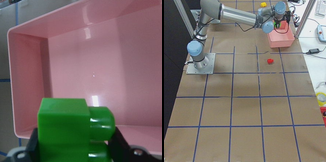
**To line the tool tip up with the green block seen at (70, 127), do you move up or down in the image?**
up

**depth of the green block seen at (70, 127)
In cm, please.**
roughly 12.6 cm

**How far left or right should I steer the arm to line up with the green block seen at (70, 127) (cm)?**
left: 0.5 cm

